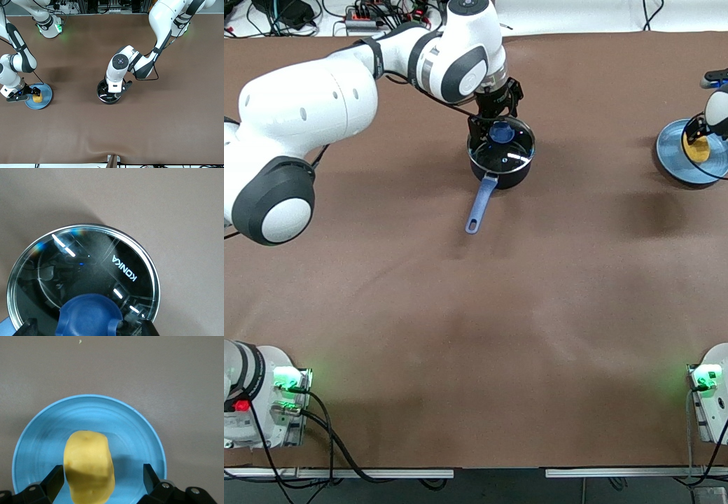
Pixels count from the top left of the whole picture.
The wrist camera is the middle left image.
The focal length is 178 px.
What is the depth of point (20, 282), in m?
0.199
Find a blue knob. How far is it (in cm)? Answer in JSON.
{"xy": [88, 322], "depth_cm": 15.7}
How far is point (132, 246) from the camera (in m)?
0.187
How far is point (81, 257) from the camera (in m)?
0.219
